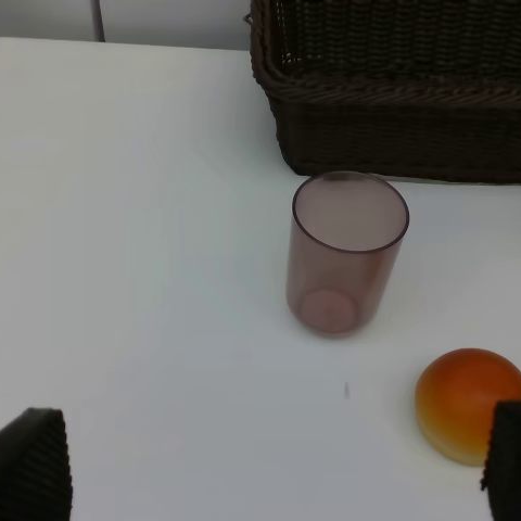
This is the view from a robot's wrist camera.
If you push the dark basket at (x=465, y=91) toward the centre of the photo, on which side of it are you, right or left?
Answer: right
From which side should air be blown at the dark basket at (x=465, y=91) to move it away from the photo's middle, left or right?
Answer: left
